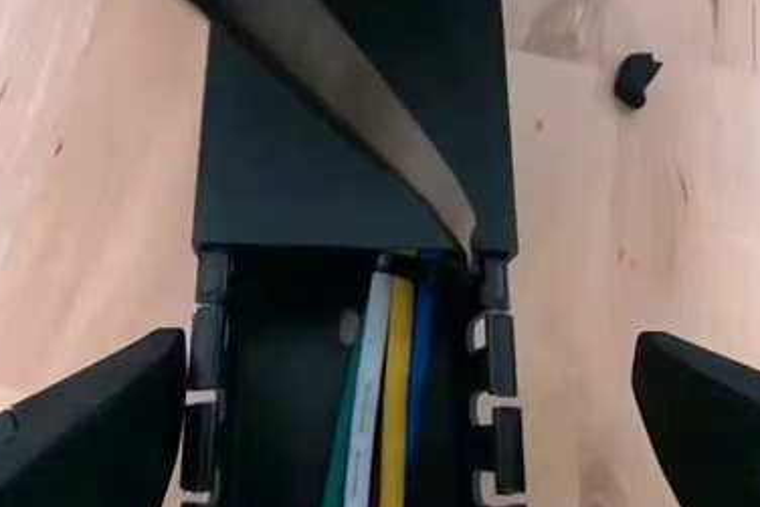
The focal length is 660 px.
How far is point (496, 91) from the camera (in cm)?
10.9
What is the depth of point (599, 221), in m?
0.16
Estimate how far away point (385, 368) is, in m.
0.12
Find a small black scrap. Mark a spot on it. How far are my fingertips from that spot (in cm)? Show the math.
Where the fingertips would meet: pixel (421, 368), depth ≈ 11.0 cm
Small black scrap: pixel (641, 67), depth ≈ 16.3 cm
Forward = object depth - fingertip depth = 16.3 - 11.0 = 5.3 cm
Right of the fingertips ≈ 6.0 cm
Down from the fingertips ≈ -6.6 cm
Distance = sqrt(forward^2 + right^2 + down^2) = sqrt(5.3^2 + 6.0^2 + (-6.6)^2) = 10.4 cm
